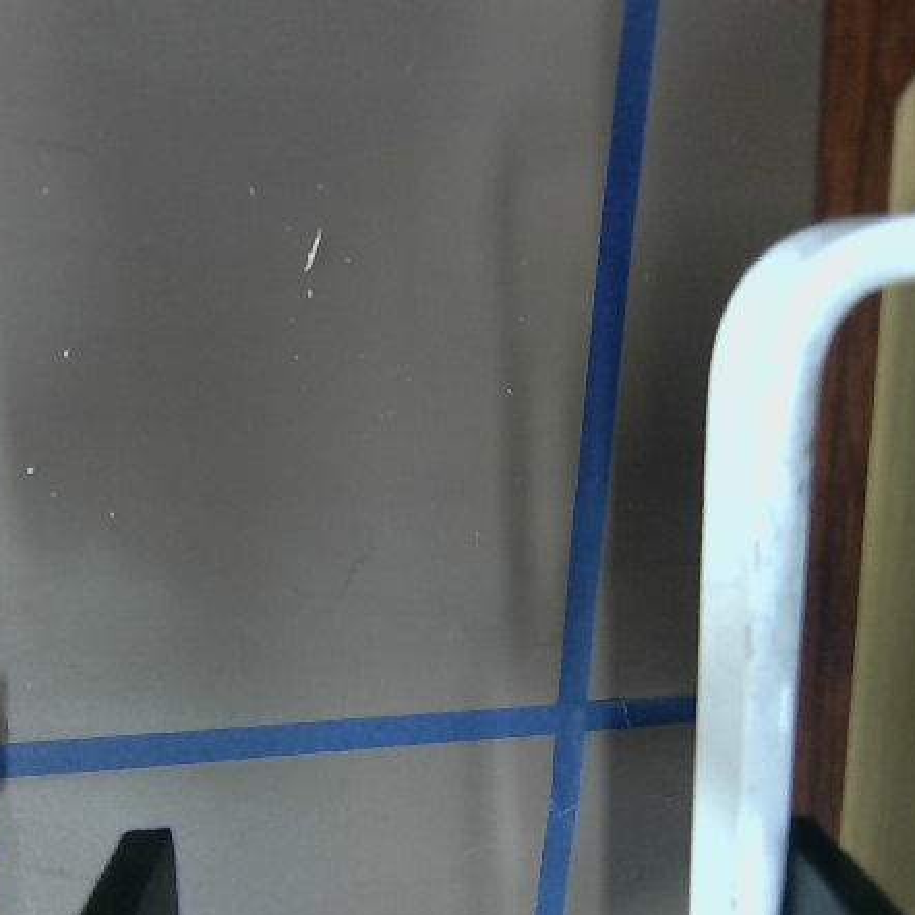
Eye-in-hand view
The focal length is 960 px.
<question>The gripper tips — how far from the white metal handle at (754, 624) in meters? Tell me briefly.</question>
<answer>Measured at the fingertips, my distance to the white metal handle at (754, 624) is 0.067 m.</answer>
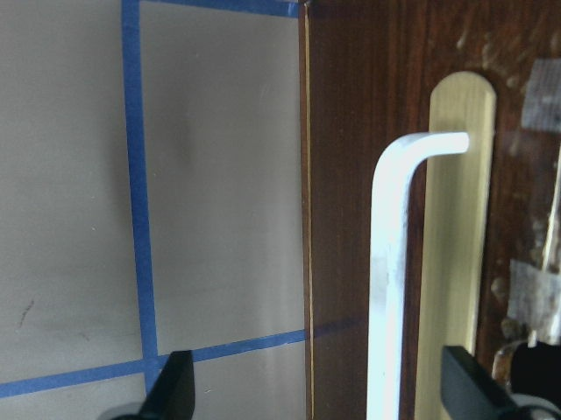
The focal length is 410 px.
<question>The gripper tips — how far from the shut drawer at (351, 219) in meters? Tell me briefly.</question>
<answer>Measured at the fingertips, my distance to the shut drawer at (351, 219) is 0.098 m.</answer>
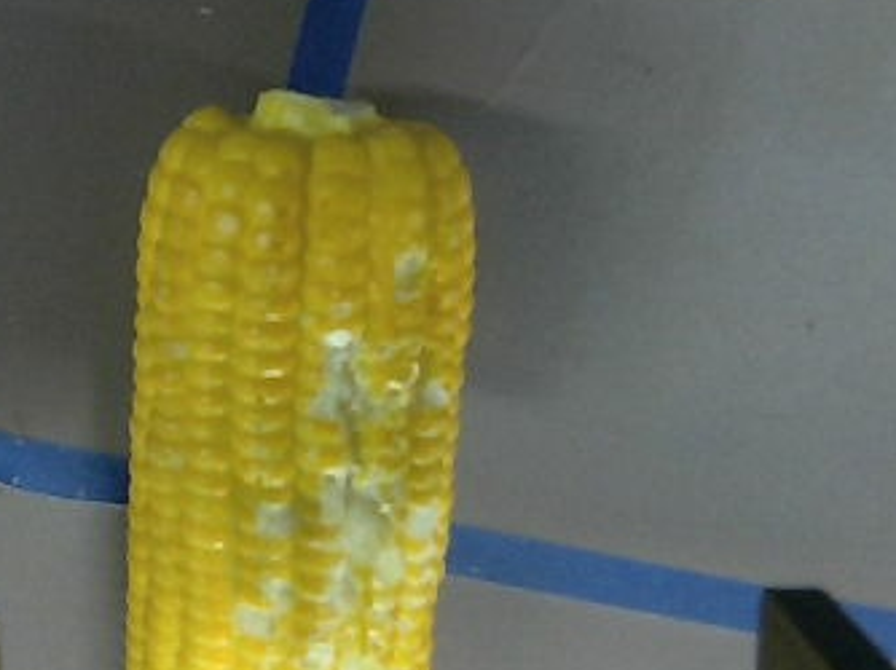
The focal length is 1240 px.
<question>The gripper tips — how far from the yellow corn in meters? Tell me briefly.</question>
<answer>Measured at the fingertips, my distance to the yellow corn is 0.027 m.</answer>
